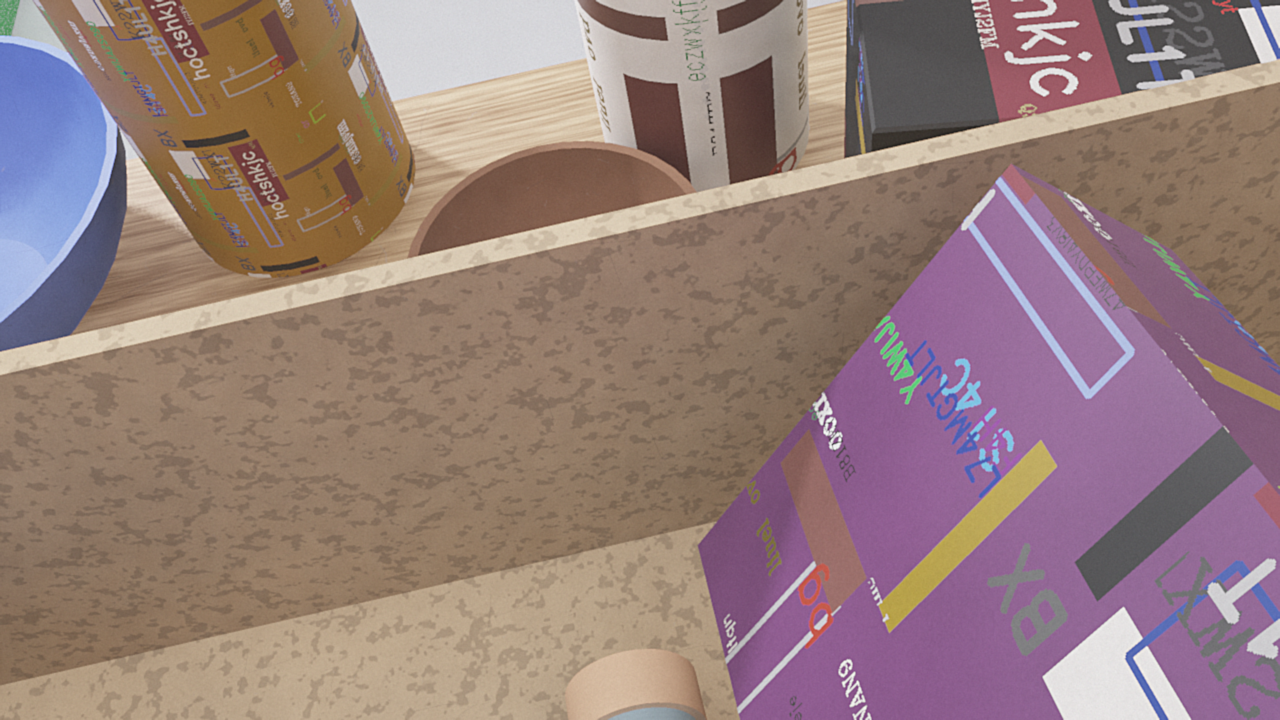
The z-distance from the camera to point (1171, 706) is 0.124 meters.
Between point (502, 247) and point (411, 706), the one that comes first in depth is point (502, 247).
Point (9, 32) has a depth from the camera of 1.663 meters.
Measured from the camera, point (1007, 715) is 0.143 meters away.
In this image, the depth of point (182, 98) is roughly 0.305 meters.
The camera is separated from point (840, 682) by 0.173 meters.
